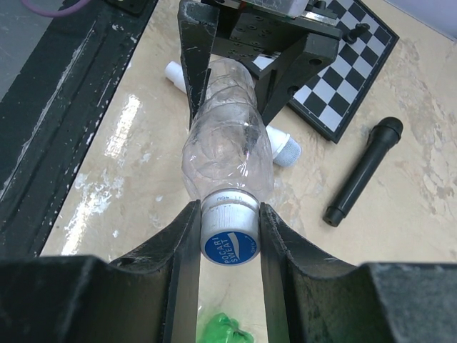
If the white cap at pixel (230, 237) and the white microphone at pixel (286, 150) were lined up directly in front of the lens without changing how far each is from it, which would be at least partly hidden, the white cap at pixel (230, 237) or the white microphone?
the white microphone
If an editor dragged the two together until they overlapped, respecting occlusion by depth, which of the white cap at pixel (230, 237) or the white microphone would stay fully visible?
the white cap
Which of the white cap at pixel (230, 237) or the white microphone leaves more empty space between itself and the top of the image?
the white cap
